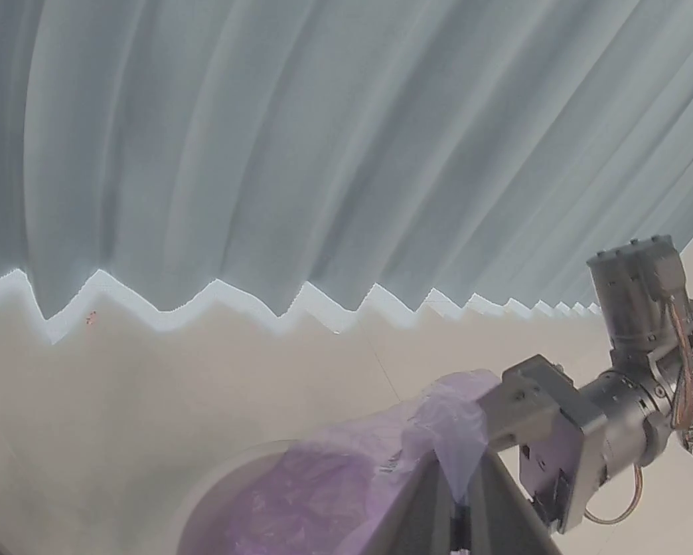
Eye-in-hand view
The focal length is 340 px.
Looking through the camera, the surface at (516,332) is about 40.9in away.
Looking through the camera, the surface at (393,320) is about 33.8in away.
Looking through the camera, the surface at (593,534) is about 19.6in away.
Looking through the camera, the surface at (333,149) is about 19.9in away.
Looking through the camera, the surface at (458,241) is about 30.4in away.
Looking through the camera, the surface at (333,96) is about 18.5in away.
